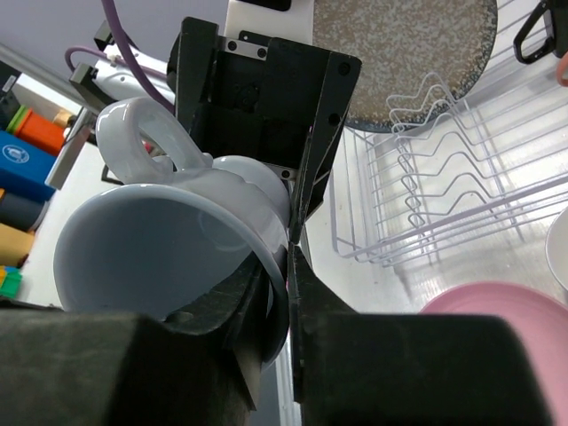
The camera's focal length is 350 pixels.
Q1. What's the along-axis gap between the gripper tips and the pink plate at pixel column 537, row 317?
A1. 6 centimeters

Q2. can u tell if the pink plate at pixel column 537, row 317 is left or right of gripper
A2. right

